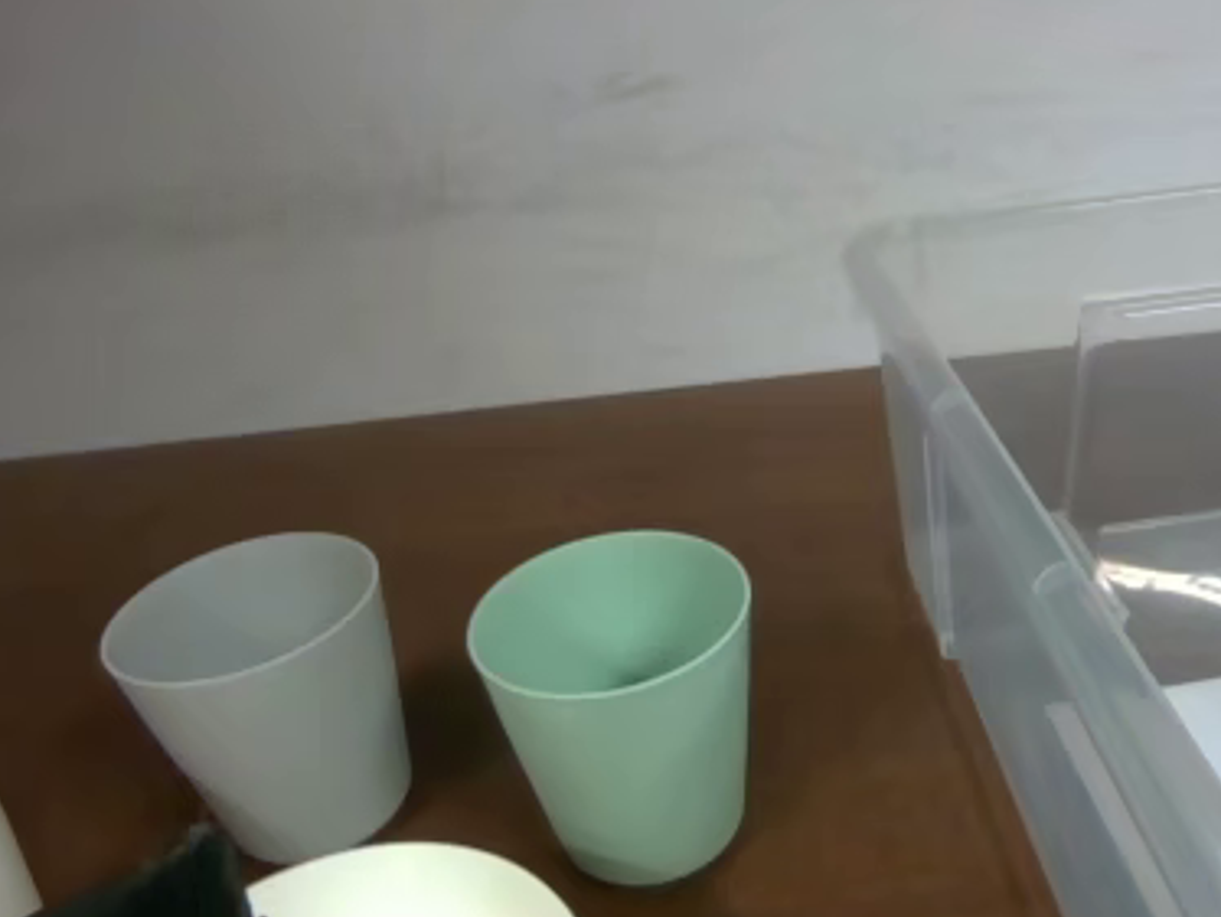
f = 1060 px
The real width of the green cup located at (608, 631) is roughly 66 mm.
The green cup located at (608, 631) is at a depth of 336 mm.
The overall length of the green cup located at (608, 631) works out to 100 mm.
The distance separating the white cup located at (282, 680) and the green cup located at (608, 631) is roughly 96 mm.
